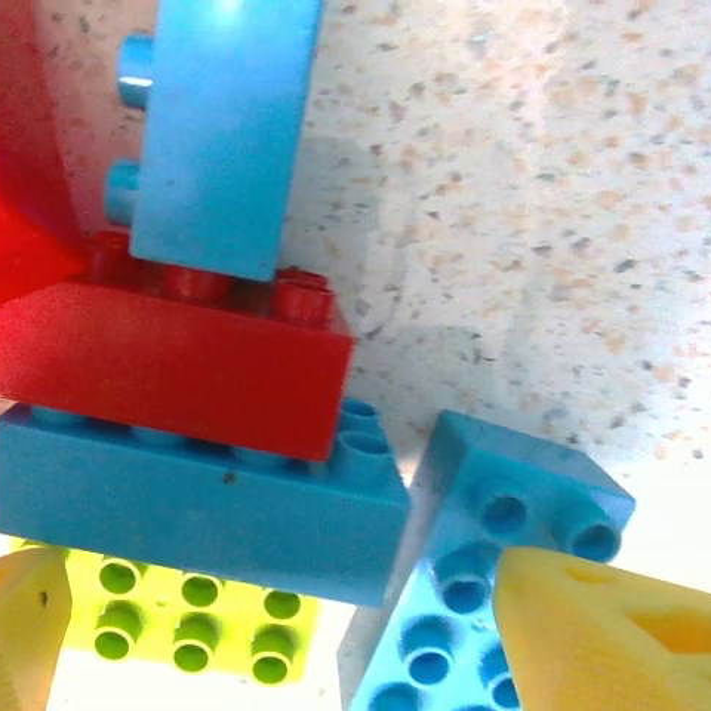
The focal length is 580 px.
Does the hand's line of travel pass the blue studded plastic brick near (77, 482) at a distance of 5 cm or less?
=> yes
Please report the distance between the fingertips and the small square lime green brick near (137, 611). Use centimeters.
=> The gap between the jaw tips and the small square lime green brick near (137, 611) is about 4.1 cm.
